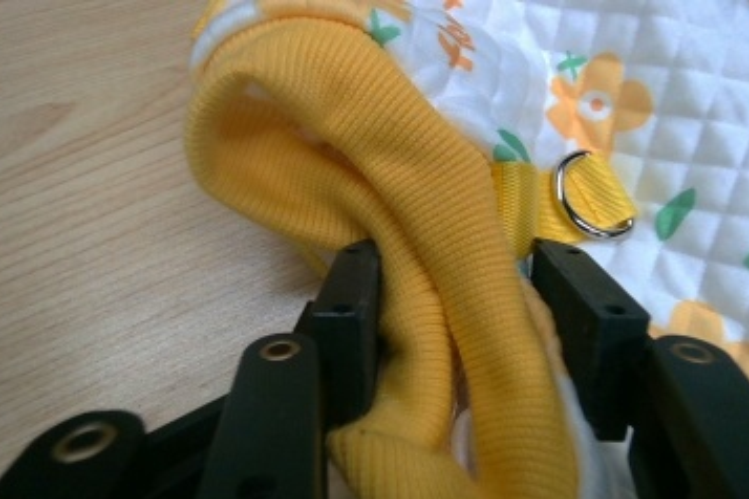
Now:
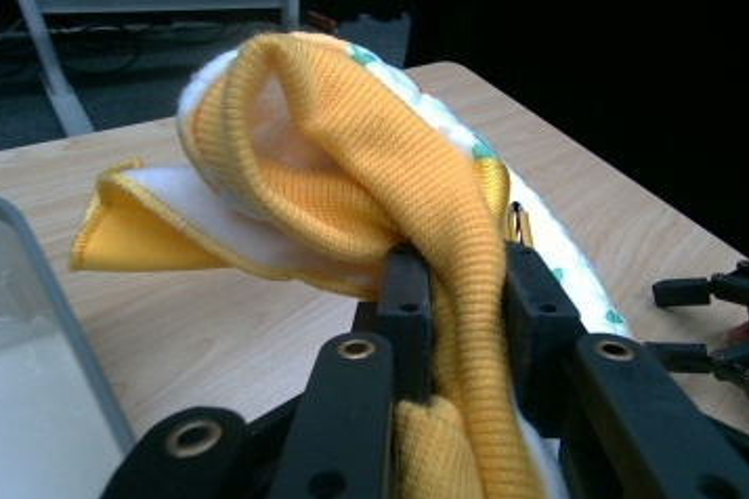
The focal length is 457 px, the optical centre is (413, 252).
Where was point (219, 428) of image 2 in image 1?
on the gripper
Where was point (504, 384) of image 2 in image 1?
moved
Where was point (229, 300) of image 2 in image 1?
[126, 37]
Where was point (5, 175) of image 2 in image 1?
out of view
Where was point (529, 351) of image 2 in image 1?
on the gripper
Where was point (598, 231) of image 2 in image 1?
out of view
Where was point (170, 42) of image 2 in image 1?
out of view
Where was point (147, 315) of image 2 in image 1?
out of view
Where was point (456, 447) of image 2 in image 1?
moved
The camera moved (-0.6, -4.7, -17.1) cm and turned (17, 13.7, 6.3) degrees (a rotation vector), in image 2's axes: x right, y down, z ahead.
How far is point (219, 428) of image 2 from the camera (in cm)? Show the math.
Match in image 1: it moves with the camera, so can't triangulate
Depth ≈ 5.8 cm
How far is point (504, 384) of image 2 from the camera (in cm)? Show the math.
Match in image 1: it moved, so can't triangulate
Depth ≈ 8.1 cm
